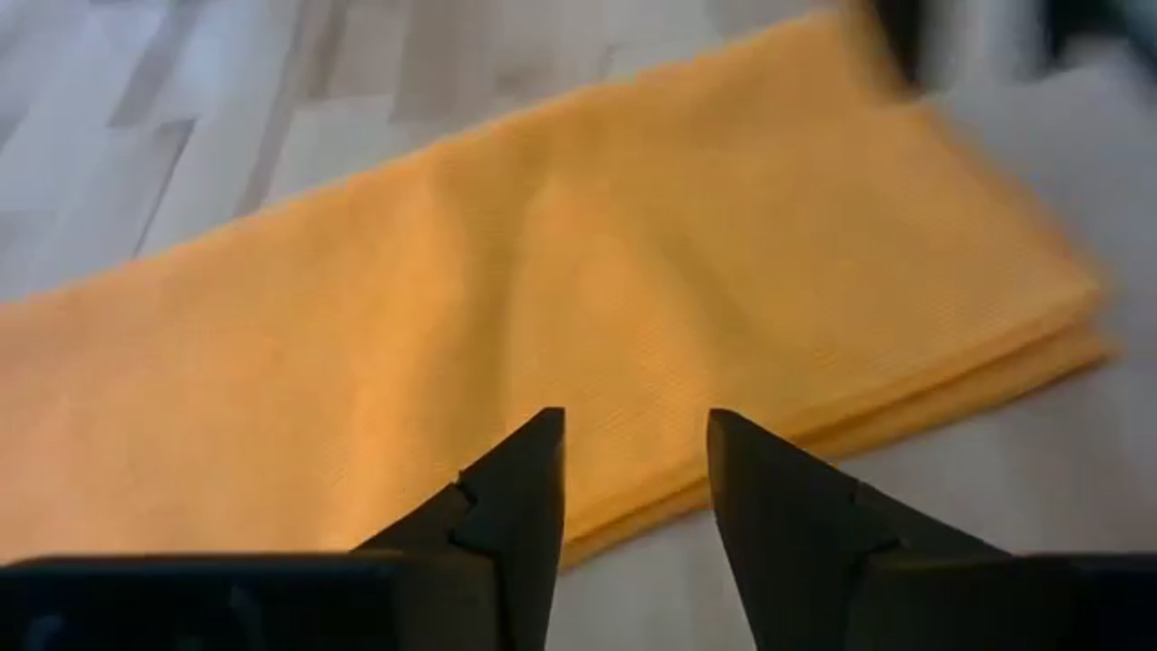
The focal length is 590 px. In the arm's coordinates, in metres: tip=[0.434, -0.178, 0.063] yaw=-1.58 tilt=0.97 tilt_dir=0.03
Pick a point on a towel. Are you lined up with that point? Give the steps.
Towel: at (720, 235)
Going straight down, the gripper lands at: (634, 514)
Offset right in the image: about 0.032 m
Offset up in the image: about 0.088 m
Image right, in the arm's axes = (cos(yaw), sin(yaw)) = (cos(-1.58), sin(-1.58)) = (-0.009, -1.000)
Image up, in the arm's axes = (-sin(yaw), cos(yaw)) = (1.000, -0.009)
Move = offset right * image right + offset up * image up = 0.032 * (-0.009, -1.000) + 0.088 * (1.000, -0.009) = (0.088, -0.033) m
Target = tip + move = (0.434, -0.178) + (0.088, -0.033) = (0.522, -0.211) m
Distance to move = sqrt(0.088^2 + (-0.033)^2) = 0.094 m
Lined up (within 0.02 m)? 0.094 >= 0.02, so no
